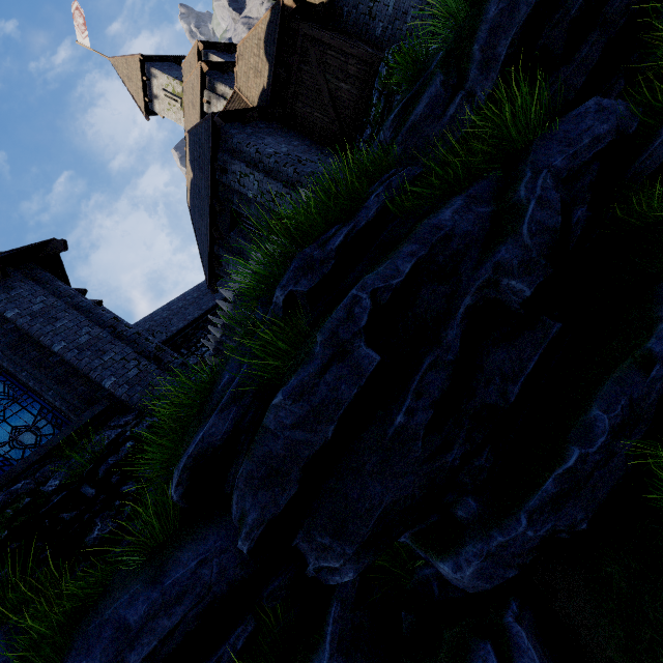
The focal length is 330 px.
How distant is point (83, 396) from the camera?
23.1 feet

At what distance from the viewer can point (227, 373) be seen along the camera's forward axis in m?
4.11

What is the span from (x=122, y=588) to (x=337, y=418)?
3358 millimetres

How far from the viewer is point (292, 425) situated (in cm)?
301

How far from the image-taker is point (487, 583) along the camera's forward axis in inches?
122

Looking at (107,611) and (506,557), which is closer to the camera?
(506,557)

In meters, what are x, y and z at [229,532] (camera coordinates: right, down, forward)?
(-1.16, 2.30, 3.78)

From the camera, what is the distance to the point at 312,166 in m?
11.1

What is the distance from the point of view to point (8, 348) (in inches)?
286

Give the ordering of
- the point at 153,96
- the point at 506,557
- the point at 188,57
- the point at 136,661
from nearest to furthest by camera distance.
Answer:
the point at 506,557
the point at 136,661
the point at 188,57
the point at 153,96

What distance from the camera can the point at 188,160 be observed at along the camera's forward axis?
1412 cm

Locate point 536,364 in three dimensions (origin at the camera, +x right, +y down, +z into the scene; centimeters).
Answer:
(216, 35, 351)

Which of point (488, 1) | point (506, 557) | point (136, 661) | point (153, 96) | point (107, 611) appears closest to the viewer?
point (506, 557)

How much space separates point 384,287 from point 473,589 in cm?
305

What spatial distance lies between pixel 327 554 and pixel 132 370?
6234 mm

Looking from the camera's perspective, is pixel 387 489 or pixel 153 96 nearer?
pixel 387 489

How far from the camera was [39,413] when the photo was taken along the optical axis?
22.6 ft

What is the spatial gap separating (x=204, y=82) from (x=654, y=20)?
59.9 ft

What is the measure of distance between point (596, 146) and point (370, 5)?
43.0 feet

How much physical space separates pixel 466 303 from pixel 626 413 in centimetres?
175

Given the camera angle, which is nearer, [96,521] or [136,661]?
[136,661]

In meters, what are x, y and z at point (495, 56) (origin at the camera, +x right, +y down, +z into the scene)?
(2.07, -3.47, 4.19)

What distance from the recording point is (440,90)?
15.9 feet
